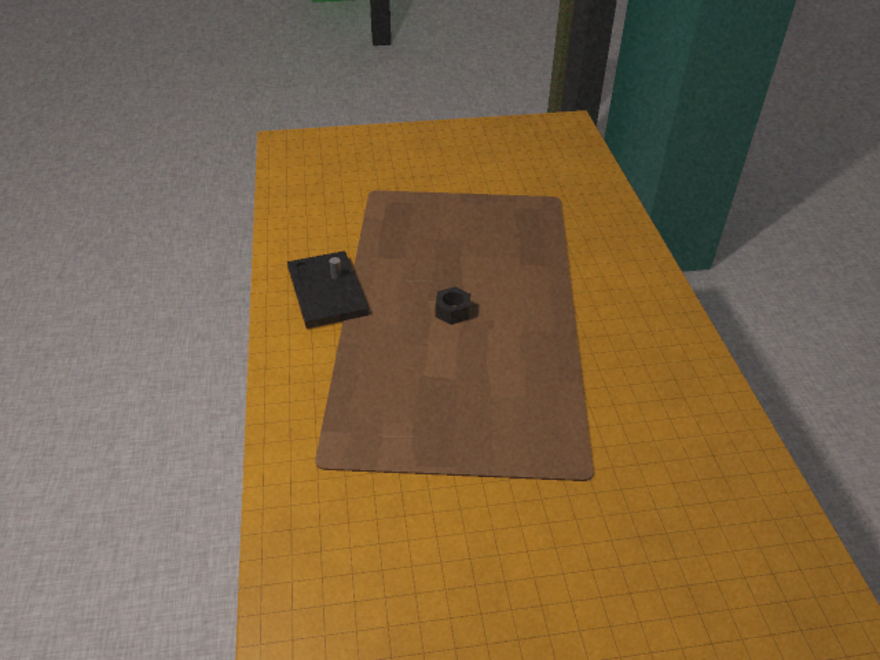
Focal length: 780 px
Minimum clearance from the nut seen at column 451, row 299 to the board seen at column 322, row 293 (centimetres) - 7.7 centimeters
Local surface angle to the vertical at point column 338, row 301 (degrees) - 90 degrees
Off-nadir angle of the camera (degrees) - 47 degrees
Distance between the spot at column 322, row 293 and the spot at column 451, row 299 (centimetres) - 15.1 centimeters
